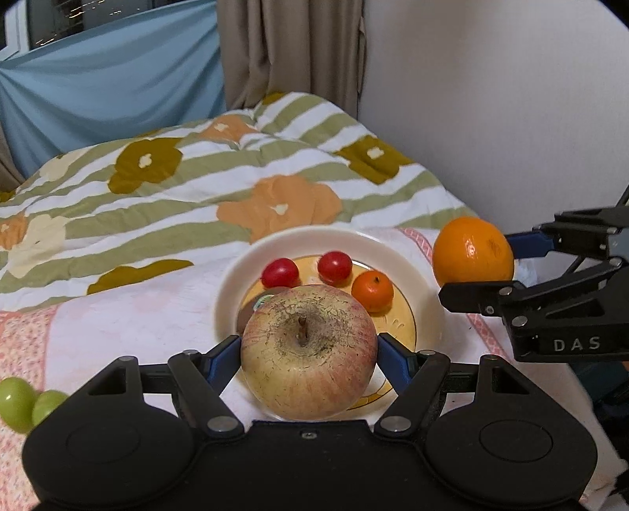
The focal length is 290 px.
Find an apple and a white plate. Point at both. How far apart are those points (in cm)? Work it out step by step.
Apple: at (309, 349), depth ~ 12.5 cm
White plate: at (430, 298), depth ~ 25.0 cm
Difference in the image plane ~ 11.0 cm
Depth difference = 25.0 - 12.5 = 12.5 cm
Straight-line distance = sqrt(difference in the image plane**2 + depth difference**2) = sqrt(11.0**2 + 12.5**2) = 16.7 cm
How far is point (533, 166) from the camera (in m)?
0.600
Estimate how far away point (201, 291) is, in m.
0.280
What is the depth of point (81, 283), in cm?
50.9
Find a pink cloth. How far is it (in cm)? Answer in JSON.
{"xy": [130, 314], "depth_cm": 25.6}
